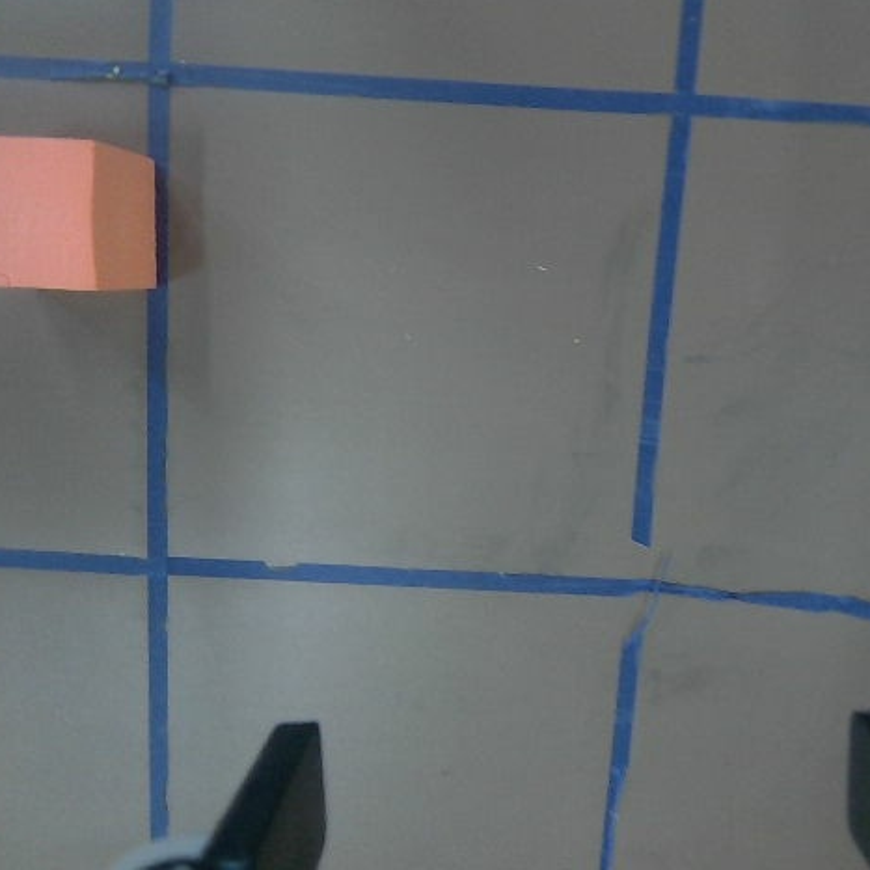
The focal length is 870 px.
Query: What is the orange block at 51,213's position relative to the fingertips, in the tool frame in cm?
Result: Left by 20.2 cm / up by 12.4 cm / forward by 20.1 cm
